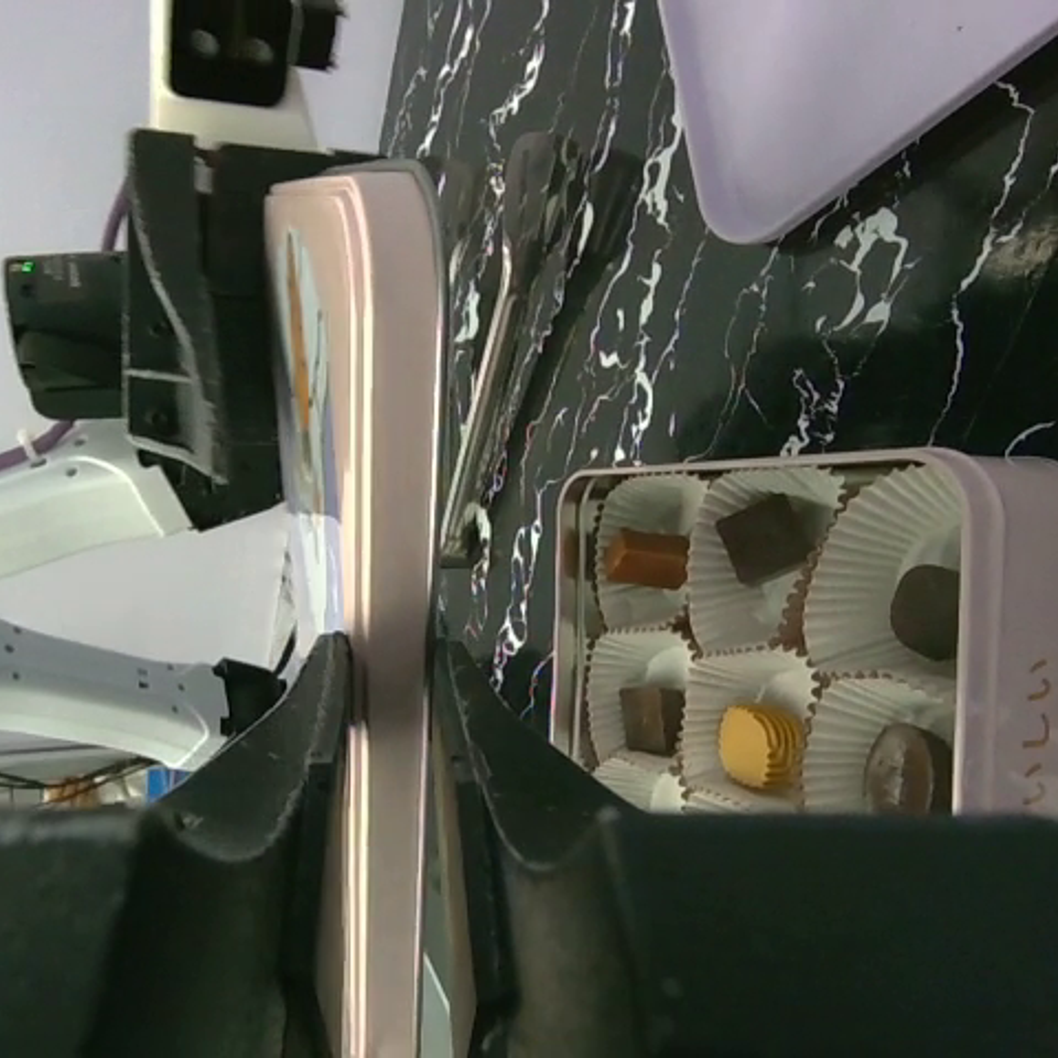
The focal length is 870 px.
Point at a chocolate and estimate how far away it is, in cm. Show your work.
Position in the image: (929, 589)
Endpoints: (924, 565), (924, 655)
Span in pixels = 655 − 565 = 90 px
True span ≈ 2.7 cm
Depth = focal length × true span / span in pixels = 870 × 2.7 / 90 = 26.1 cm
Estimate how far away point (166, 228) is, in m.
0.259
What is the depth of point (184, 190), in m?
0.263
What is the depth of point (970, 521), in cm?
21.3
